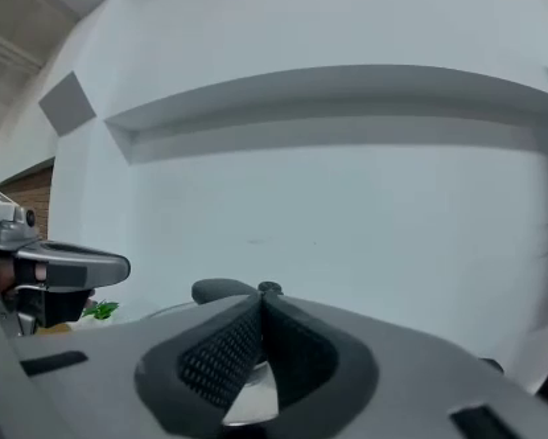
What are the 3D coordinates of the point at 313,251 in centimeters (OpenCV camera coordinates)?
(10.9, 9.0, 54.7)

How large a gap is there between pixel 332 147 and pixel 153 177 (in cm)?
63.9

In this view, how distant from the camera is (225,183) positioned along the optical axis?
1.982 feet

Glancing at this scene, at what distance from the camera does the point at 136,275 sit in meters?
0.694

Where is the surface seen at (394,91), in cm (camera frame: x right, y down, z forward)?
(34.4, -34.8, 44.8)

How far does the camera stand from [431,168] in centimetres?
46.8

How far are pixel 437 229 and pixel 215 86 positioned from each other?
28.30 inches

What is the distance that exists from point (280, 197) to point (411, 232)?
374 mm

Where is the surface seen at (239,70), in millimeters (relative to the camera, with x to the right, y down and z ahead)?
(-86, -376, 421)

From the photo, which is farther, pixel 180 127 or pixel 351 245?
pixel 180 127

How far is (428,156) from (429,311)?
1.422ft

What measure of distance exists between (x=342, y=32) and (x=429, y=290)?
71.9 centimetres

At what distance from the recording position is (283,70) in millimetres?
399

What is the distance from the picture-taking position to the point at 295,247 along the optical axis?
55.8 centimetres

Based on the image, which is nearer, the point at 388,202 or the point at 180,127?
the point at 388,202

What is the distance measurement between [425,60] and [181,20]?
0.799 meters

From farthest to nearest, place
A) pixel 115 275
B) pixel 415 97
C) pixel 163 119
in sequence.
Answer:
pixel 163 119 → pixel 415 97 → pixel 115 275

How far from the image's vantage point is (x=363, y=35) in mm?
350

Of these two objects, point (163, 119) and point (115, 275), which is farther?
point (163, 119)

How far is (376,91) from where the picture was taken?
0.458 m

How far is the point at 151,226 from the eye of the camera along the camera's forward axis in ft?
2.212

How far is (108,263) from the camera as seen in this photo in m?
0.153

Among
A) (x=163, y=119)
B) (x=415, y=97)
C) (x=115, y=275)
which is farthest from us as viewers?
(x=163, y=119)
